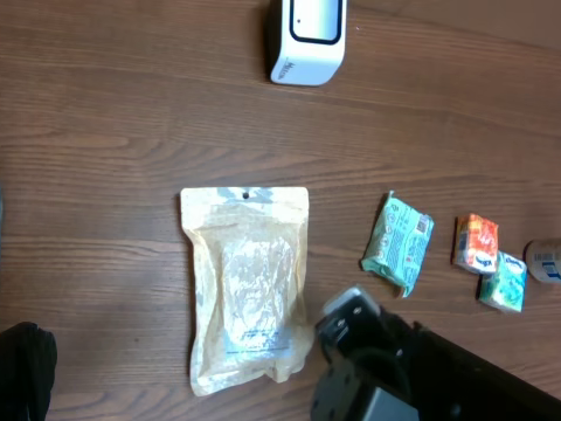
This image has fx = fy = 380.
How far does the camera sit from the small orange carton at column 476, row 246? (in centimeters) 53.2 centimeters
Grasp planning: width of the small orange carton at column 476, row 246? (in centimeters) 5.8 centimeters
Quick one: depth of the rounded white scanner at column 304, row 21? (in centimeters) 46.7 centimeters
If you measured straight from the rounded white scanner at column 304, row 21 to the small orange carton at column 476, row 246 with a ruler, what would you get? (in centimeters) 38.8 centimeters
